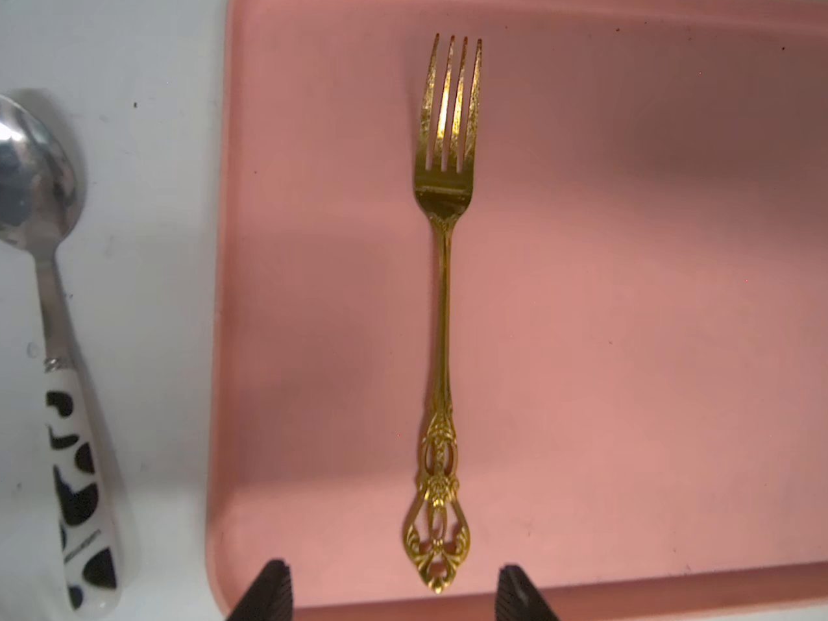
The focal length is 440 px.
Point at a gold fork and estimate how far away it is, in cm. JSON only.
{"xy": [442, 175], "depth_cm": 19.3}
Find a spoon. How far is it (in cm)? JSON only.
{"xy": [18, 178], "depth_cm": 16.8}
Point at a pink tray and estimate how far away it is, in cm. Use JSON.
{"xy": [740, 329], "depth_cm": 20.3}
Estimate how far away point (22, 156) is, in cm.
16.8
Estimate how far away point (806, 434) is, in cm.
19.9
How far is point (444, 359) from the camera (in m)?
0.181
